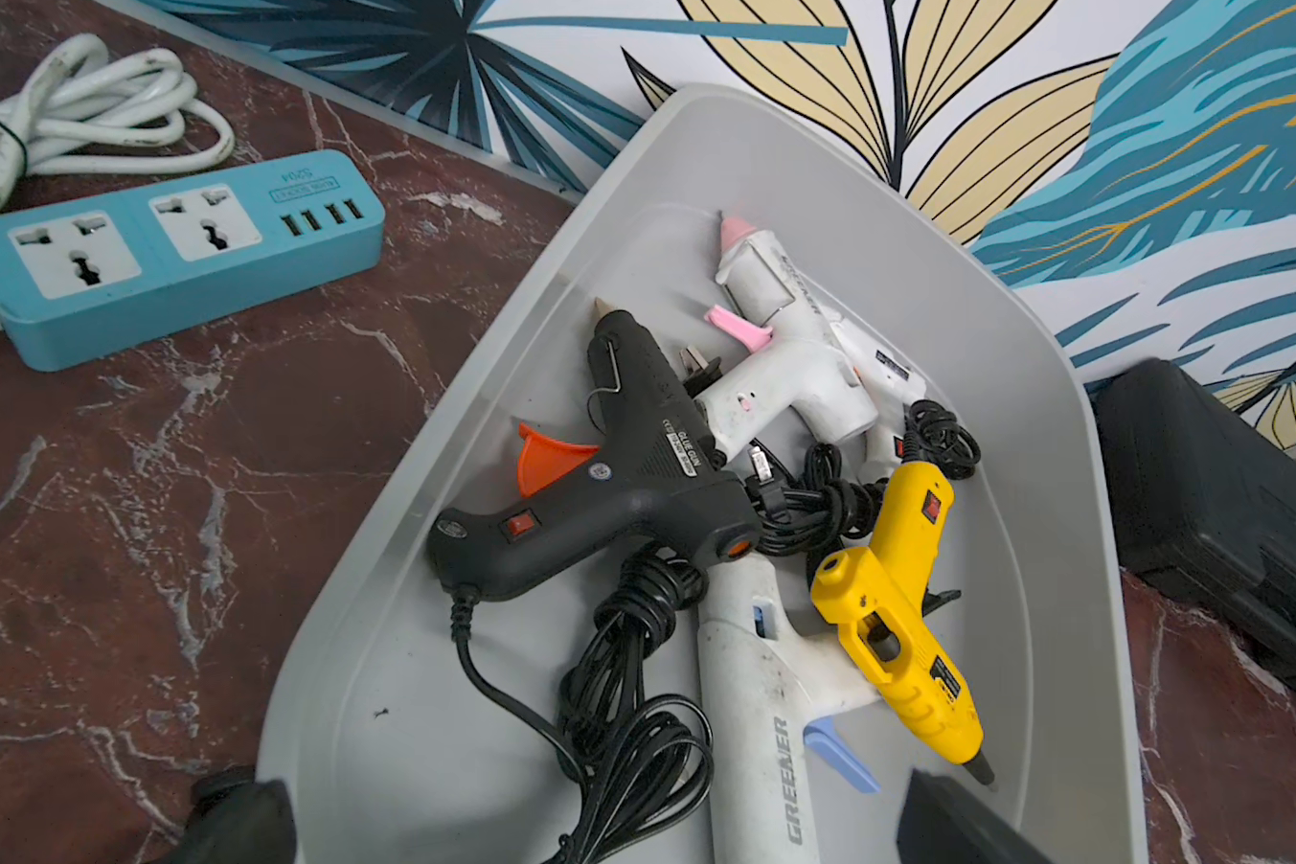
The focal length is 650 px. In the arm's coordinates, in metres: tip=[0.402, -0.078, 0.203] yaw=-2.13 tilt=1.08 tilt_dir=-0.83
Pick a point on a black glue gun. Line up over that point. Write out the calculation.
Black glue gun: at (645, 485)
Where the gripper would land: (384, 839)
Gap right in the image ~ 0.083 m
Gap up in the image ~ 0.126 m
Image right, in the arm's axes = (cos(yaw), sin(yaw)) = (cos(-2.13), sin(-2.13)) = (-0.531, -0.848)
Image up, in the arm's axes = (-sin(yaw), cos(yaw)) = (0.848, -0.531)
Move = gap right * image right + gap up * image up = 0.083 * (-0.531, -0.848) + 0.126 * (0.848, -0.531) = (0.063, -0.137) m
Target = tip + move = (0.402, -0.078) + (0.063, -0.137) = (0.465, -0.215) m
Distance to move = sqrt(0.063**2 + (-0.137)**2) = 0.151 m
Lined up already (within 0.02 m)? 0.151 >= 0.02, so no
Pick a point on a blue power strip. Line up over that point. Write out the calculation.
Blue power strip: at (115, 269)
Where the gripper would land: (384, 839)
Gap right in the image ~ -0.139 m
Gap up in the image ~ 0.184 m
Image right, in the arm's axes = (cos(yaw), sin(yaw)) = (cos(-2.13), sin(-2.13)) = (-0.531, -0.848)
Image up, in the arm's axes = (-sin(yaw), cos(yaw)) = (0.848, -0.531)
Move = gap right * image right + gap up * image up = -0.139 * (-0.531, -0.848) + 0.184 * (0.848, -0.531) = (0.230, 0.020) m
Target = tip + move = (0.402, -0.078) + (0.230, 0.020) = (0.632, -0.058) m
Distance to move = sqrt(0.230**2 + 0.020**2) = 0.231 m
Lined up already (within 0.02 m)? 0.231 >= 0.02, so no
